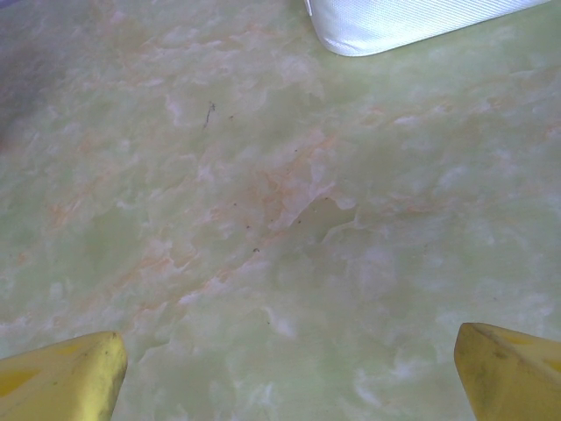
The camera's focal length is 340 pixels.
Could you estimate how far the white box at [402, 22] is from the camera, in inches? No need to be exact. Say it as you would aloud.

ten inches

From the camera's viewpoint, is the spot at pixel [67, 399] closer in than the spot at pixel [331, 205]?

yes

Say which is more distant from the camera: the spot at pixel [452, 403] or the spot at pixel [394, 224].

the spot at pixel [394, 224]

